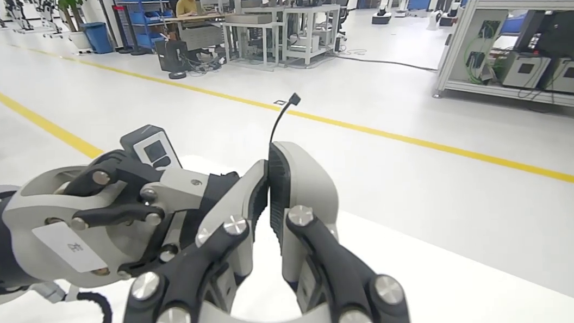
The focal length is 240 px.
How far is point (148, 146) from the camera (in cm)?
21.9
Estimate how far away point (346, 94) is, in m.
2.79
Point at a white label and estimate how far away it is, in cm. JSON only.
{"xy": [56, 236], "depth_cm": 12.9}
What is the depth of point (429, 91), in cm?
279.3
